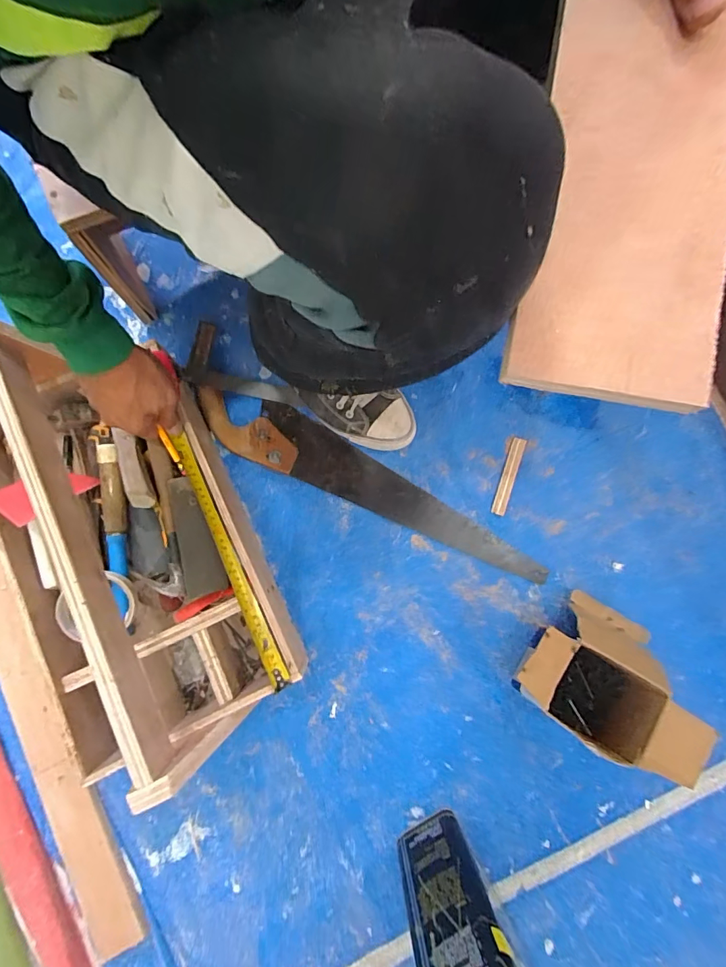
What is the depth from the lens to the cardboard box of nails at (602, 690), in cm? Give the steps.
Opposite edges: (542, 633), (710, 758)
Physical span across the view ≈ 26.1 cm
Span in the image = √((710 - 542)² + (758 - 633)²) = 209 px
Focal length ≈ 430 px
Depth = focal length · physical span / span in the image = 430 · 26.1 / 209 = 53.7 cm
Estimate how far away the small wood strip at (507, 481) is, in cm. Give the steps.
Opposite edges: (519, 437), (495, 515)
Physical span across the view ≈ 12.3 cm
Span in the image = √((519 - 495)² + (515 - 437)²) = 82 px
Depth = focal length · physical span / span in the image = 430 · 12.3 / 82 = 64.5 cm
